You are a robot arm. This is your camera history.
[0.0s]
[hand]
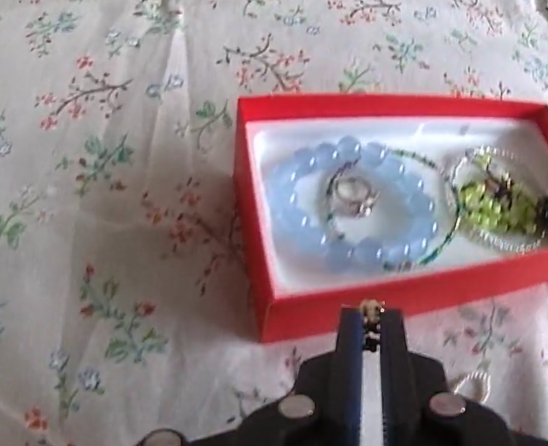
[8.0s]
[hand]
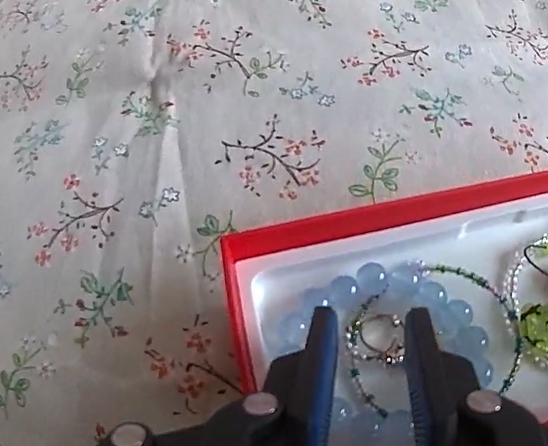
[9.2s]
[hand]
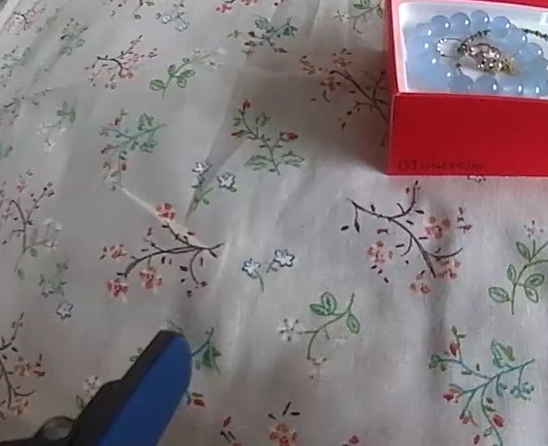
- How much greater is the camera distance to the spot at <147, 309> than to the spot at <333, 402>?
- 0.030 m
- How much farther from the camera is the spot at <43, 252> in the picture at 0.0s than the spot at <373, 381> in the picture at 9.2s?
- 0.028 m
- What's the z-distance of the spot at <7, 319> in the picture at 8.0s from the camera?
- 0.191 m
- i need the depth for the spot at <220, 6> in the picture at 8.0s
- 0.277 m
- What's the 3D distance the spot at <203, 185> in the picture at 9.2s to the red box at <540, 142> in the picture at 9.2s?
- 0.160 m
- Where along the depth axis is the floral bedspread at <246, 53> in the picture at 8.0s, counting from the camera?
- 0.262 m
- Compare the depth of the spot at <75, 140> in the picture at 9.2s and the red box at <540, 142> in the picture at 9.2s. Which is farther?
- The spot at <75, 140> in the picture at 9.2s
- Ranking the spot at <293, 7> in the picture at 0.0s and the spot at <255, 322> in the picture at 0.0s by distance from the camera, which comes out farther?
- The spot at <293, 7> in the picture at 0.0s
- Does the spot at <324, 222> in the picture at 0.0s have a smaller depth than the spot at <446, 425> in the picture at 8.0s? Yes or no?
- No
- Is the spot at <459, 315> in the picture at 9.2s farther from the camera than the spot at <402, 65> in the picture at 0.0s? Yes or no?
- No
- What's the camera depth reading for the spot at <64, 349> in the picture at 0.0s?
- 0.168 m
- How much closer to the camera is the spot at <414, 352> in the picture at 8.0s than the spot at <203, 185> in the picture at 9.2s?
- 0.115 m
